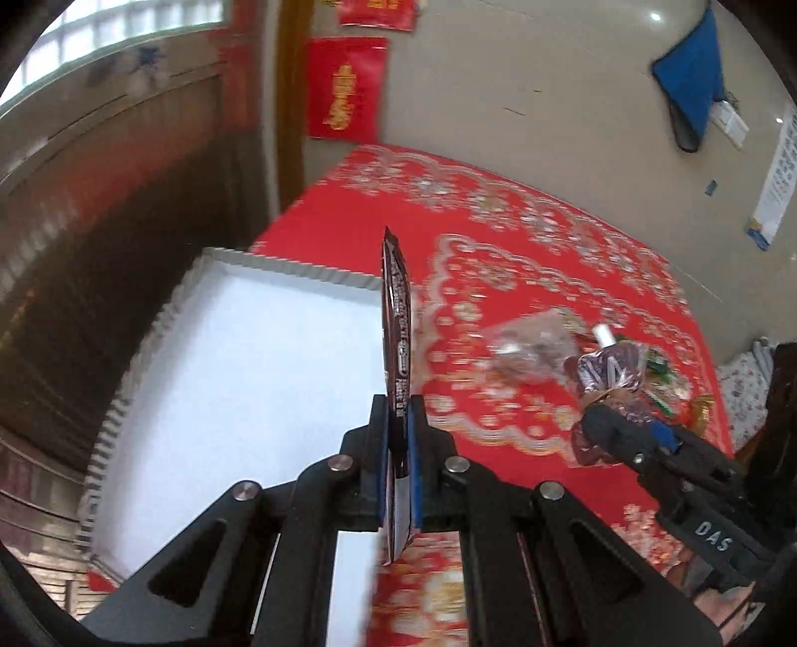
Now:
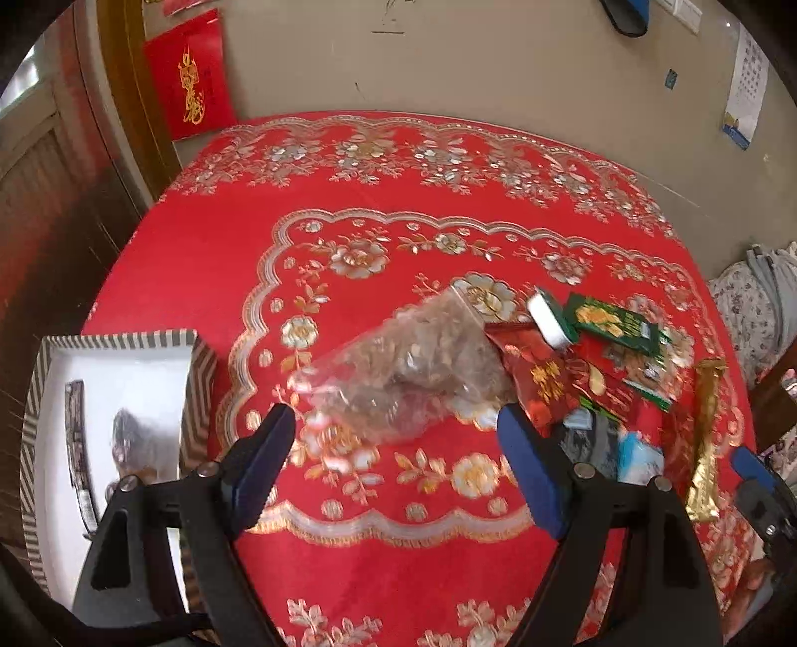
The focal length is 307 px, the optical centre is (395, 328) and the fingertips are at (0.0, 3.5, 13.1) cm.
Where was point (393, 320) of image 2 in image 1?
[523, 319]
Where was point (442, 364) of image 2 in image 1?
[556, 345]
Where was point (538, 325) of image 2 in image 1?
[600, 342]
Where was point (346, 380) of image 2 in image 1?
[513, 340]
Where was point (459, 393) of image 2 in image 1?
[558, 365]
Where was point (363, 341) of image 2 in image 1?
[510, 324]
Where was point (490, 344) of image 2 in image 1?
[576, 344]
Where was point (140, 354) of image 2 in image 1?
[329, 289]
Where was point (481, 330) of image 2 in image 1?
[571, 335]
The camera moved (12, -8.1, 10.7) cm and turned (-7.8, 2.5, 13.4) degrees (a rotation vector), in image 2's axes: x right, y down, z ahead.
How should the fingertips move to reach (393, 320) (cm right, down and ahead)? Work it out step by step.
Same point in image 1: (523, 319)
Lens distortion: too large to triangulate
Depth by eye ≈ 21.7 cm
Right of the camera = (x − centre x) × depth ÷ focal length = (393 − 395) × 21.7 ÷ 307 = -0.1 cm
Down from the camera = (y − centre y) × depth ÷ focal length = (320 − 328) × 21.7 ÷ 307 = -0.6 cm
Offset = (right, down, depth) − fingertips = (-0.1, -0.6, 21.7) − (0.0, 3.5, 13.1) = (-0.1, -4.1, 8.6) cm
If I closed now, would that point be between the fingertips? no
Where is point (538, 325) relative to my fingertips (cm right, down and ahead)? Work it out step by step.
Same point in image 1: (600, 342)
Lens distortion: too large to triangulate
Depth by eye ≈ 21.4 cm
Right of the camera ≈ 10.8 cm
Down from the camera ≈ -0.2 cm
Offset = (right, down, depth) − fingertips = (10.8, -0.2, 21.4) − (0.0, 3.5, 13.1) = (10.8, -3.7, 8.3) cm
If I closed now, would that point be between the fingertips? no
